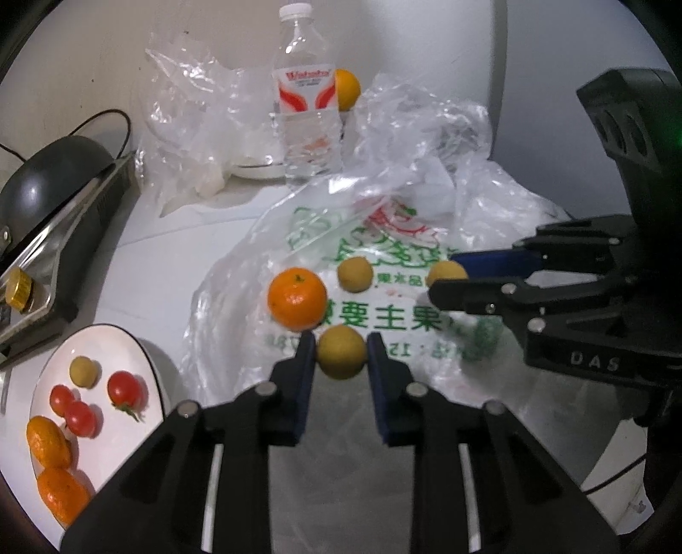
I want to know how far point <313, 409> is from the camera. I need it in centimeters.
about 13.5 centimeters

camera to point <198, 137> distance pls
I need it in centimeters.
about 20.7 centimeters

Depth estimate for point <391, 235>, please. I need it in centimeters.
about 22.1 centimeters

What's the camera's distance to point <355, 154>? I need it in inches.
about 8.5 inches

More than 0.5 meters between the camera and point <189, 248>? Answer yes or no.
no

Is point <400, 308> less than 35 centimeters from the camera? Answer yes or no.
yes

